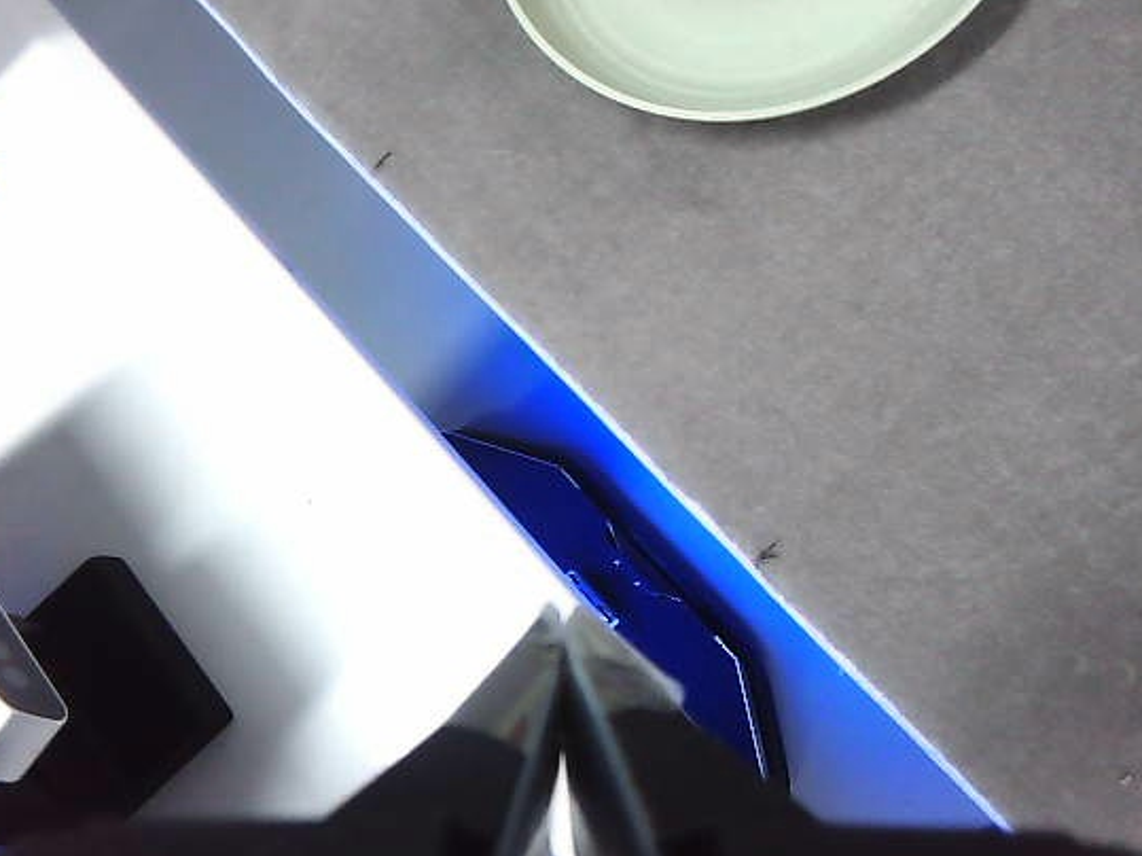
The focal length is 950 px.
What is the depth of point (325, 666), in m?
0.35
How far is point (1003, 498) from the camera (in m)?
0.31
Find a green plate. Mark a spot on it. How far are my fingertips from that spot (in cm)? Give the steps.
Where the fingertips would meet: at (564, 636), depth ~ 13.4 cm
Green plate: at (787, 37), depth ~ 35.3 cm
Ahead = object depth - fingertip depth = 35.3 - 13.4 = 21.9 cm
Right of the fingertips ~ 8.1 cm
Down from the fingertips ~ -17.9 cm
Total distance = sqrt(ahead**2 + right**2 + down**2) = sqrt(21.9**2 + 8.1**2 + (-17.9)**2) = 29.4 cm
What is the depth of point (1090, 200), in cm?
32.1
